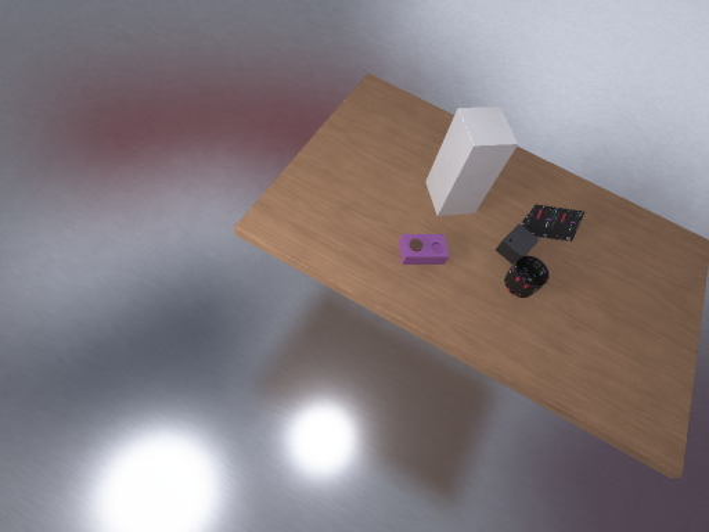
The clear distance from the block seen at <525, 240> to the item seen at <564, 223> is 0.02 m.
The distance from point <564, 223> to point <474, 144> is 0.32 m.
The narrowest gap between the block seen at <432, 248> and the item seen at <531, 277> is 0.12 m.
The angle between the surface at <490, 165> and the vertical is 0°.
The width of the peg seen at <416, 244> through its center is 0.03 m.
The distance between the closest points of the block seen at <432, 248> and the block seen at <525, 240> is 0.12 m.
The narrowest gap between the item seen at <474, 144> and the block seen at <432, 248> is 0.07 m.
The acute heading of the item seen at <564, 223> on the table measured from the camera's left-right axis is 3°.
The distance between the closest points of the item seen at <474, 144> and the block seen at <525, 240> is 0.09 m.
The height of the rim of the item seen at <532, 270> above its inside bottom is 0.05 m.
